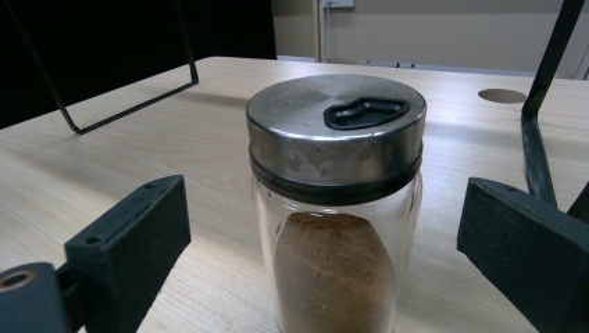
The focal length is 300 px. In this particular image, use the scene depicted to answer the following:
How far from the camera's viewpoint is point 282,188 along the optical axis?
0.283 feet

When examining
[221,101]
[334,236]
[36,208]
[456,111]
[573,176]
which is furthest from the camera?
[221,101]

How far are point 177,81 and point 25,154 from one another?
0.252m

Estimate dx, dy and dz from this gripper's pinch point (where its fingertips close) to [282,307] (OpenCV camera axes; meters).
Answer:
(-0.014, 0.053, 0.015)

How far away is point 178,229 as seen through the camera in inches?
3.42

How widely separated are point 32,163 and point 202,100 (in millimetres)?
202

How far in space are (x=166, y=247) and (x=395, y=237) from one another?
0.069 meters

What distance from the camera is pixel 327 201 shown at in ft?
0.273

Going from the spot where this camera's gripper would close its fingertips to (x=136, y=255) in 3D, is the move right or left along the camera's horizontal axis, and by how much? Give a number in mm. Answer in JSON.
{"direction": "left", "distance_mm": 44}

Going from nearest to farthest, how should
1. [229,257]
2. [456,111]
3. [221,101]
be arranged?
[229,257], [456,111], [221,101]

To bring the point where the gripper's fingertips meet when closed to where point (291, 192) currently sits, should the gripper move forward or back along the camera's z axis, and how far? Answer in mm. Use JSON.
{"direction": "back", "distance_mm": 27}

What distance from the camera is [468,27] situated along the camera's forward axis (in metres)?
1.330

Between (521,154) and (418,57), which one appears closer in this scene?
(521,154)

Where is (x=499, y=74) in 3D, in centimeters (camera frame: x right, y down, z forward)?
(93.1, -41.9, 135.9)

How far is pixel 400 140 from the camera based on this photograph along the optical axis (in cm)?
7.8

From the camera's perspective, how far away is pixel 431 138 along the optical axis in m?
0.286

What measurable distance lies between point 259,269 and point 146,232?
0.375ft

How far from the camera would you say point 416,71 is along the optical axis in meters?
0.459

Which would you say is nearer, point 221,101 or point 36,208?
point 36,208

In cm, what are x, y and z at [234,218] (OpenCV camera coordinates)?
(-4.2, 3.7, 21.2)

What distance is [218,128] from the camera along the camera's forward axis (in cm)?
34.3

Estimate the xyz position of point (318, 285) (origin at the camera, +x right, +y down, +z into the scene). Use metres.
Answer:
(0.009, 0.041, 0.104)

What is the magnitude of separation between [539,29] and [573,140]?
1.325m

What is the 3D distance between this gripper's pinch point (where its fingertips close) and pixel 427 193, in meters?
0.138

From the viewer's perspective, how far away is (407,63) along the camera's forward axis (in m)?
1.550

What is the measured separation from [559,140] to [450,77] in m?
0.197

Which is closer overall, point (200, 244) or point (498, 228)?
point (498, 228)
